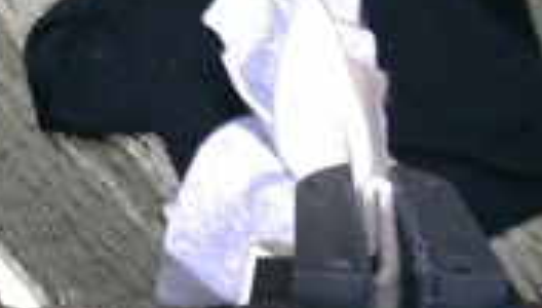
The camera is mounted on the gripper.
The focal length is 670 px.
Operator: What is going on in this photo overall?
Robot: A dark gripper is closing on a piece of pale, whitish fabric that looks like a sock. Black ribbed fabric lies behind it on a greyish-brown surface with a streaky grain. Bright light washes out part of the pale fabric.
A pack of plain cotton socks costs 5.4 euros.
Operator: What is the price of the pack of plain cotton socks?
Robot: The pack costs 5.4 euros.
Operator: Depth of the spot at (337, 235) from the viewer? Answer in mm. Leave out the unit.
Robot: 86
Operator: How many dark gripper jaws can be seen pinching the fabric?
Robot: Two gripper jaws can be seen.
